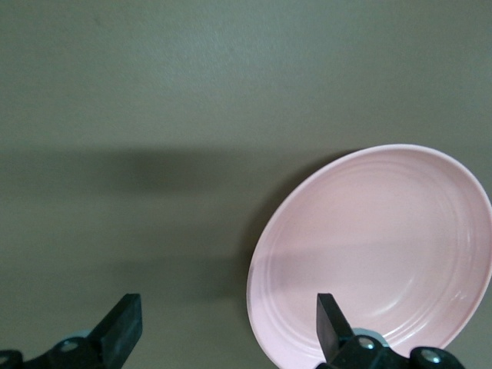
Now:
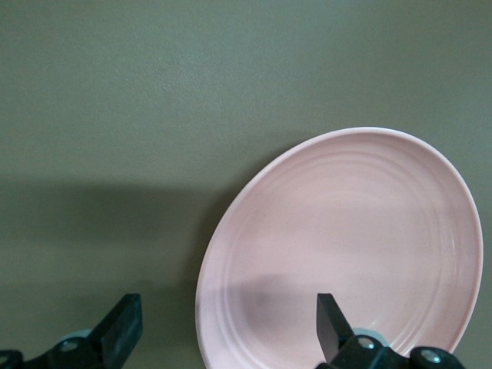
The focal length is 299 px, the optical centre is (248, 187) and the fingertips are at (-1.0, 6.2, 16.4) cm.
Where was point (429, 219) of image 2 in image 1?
[449, 218]
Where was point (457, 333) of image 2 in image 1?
[465, 315]
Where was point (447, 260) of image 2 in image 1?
[462, 251]
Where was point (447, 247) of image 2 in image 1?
[463, 240]
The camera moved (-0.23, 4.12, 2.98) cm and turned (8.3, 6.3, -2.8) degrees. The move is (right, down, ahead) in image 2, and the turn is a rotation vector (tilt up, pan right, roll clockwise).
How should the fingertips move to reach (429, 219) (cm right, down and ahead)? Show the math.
In image 1: (449, 218)
Lens distortion: small
With the camera's turn undone = (449, 218) rotated by (-8.3, -6.3, 2.8) degrees = (406, 268)
Disparity in y = 268 - 219 = 49 px
Pixels from centre = 268 - 187 = 81 px
Depth = (focal length · move down - pixels from centre · move ahead) / disparity = (299 · 4.12 - 81 · 2.98) / 49 = (1231.88 - 241.38) / 49 = 990.5 / 49 = 20.2 cm
Right of the camera ≈ 12.4 cm
Down from the camera ≈ 2.2 cm
Offset = (right, down, depth) - fingertips = (12.4, 2.2, 20.2) - (-1.0, 6.2, 16.4) = (13.4, -4.0, 3.8) cm
Would closing now pinch that exact spot? no
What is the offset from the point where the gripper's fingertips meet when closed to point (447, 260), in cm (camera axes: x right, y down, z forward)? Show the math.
In image 1: (462, 251)
Lens distortion: small
With the camera's turn undone = (462, 251) rotated by (-8.3, -6.3, 2.8) degrees = (419, 301)
Disparity in y = 301 - 260 = 41 px
Pixels from centre = 301 - 187 = 114 px
Depth = (focal length · move down - pixels from centre · move ahead) / disparity = (299 · 4.12 - 114 · 2.98) / 41 = (1231.88 - 339.72) / 41 = 892.16 / 41 = 21.8 cm
Right of the camera ≈ 14.7 cm
Down from the camera ≈ 5.4 cm
Offset = (right, down, depth) - fingertips = (14.7, 5.4, 21.8) - (-1.0, 6.2, 16.4) = (15.7, -0.8, 5.4) cm
Would closing now pinch that exact spot? no
